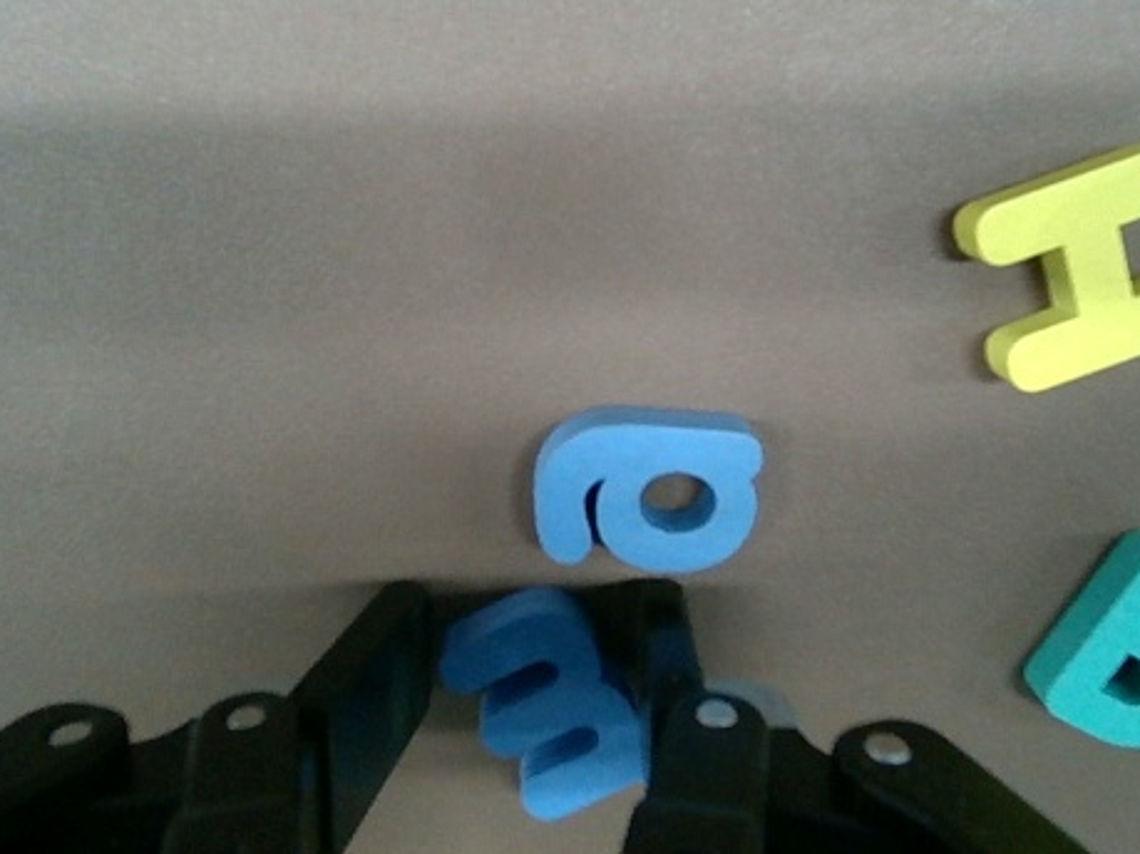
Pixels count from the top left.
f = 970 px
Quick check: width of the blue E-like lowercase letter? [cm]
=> Around 2.3 centimetres.
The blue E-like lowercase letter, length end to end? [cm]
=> Around 3.7 centimetres.
